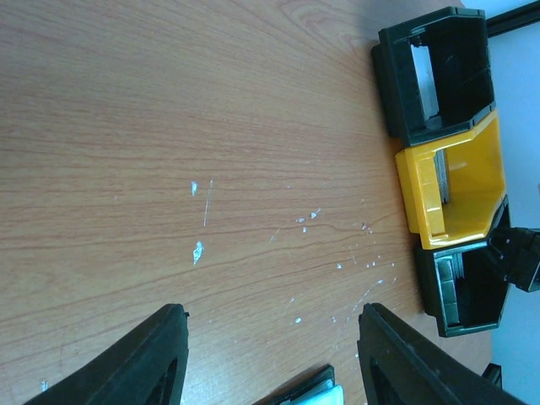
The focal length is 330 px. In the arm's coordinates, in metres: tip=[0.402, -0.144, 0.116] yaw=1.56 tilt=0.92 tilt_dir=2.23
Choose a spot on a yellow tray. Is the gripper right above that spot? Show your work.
Yellow tray: at (458, 221)
Spot straight below the gripper: (127, 284)
Offset right in the picture ≈ 0.403 m
Offset up in the picture ≈ 0.038 m
Picture right, in the arm's axes = (cos(yaw), sin(yaw)) = (cos(1.56), sin(1.56)) = (0.011, 1.000)
Picture up, in the arm's axes = (-sin(yaw), cos(yaw)) = (-1.000, 0.011)
Move = offset right · picture right + offset up · picture up = 0.403 · (0.011, 1.000) + 0.038 · (-1.000, 0.011) = (-0.034, 0.403) m
Goal = tip + move = (0.402, -0.144) + (-0.034, 0.403) = (0.368, 0.259) m
Length of the move = √((-0.034)² + 0.403²) = 0.404 m
Lined up (within 0.02 m)? 0.404 ≥ 0.02, so no
